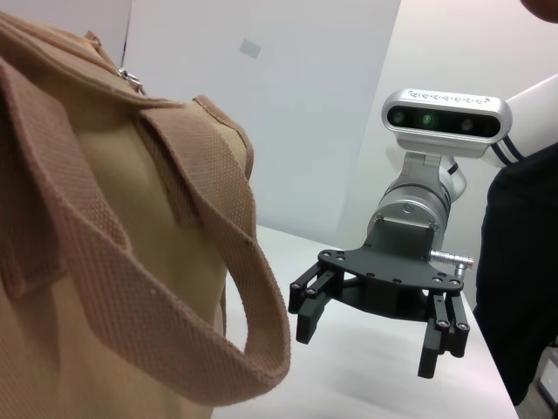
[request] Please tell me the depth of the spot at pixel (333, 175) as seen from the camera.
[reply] 914 mm
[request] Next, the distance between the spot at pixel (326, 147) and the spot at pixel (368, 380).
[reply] 497 mm
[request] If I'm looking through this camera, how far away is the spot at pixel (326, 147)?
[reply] 902 mm
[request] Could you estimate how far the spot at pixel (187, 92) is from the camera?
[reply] 889 mm
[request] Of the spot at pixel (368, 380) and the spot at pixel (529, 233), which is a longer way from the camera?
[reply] the spot at pixel (529, 233)
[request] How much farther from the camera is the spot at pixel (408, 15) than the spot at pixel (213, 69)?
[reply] 538 mm
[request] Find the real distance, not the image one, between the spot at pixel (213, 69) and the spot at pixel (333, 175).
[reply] 268 mm
